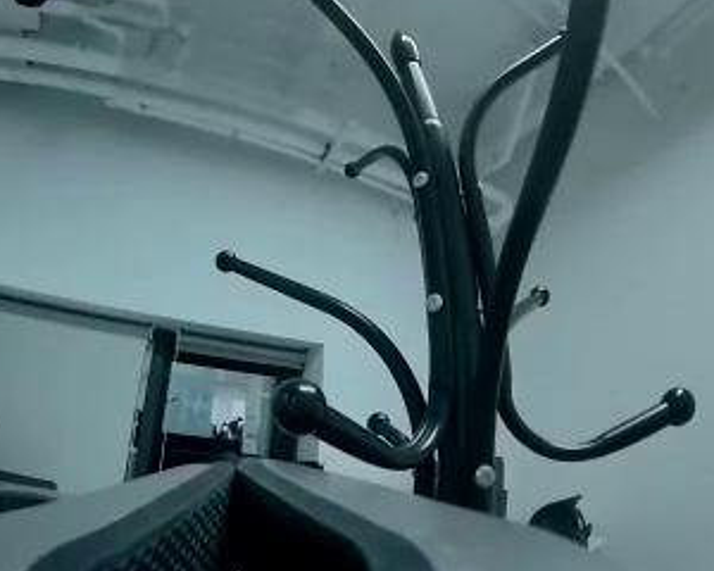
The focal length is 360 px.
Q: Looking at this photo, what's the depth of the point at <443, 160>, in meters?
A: 0.277 m
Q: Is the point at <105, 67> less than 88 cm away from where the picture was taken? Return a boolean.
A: false
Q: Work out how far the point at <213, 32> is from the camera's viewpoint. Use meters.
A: 1.871 m
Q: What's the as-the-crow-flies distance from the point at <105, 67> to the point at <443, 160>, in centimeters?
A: 185.4 cm
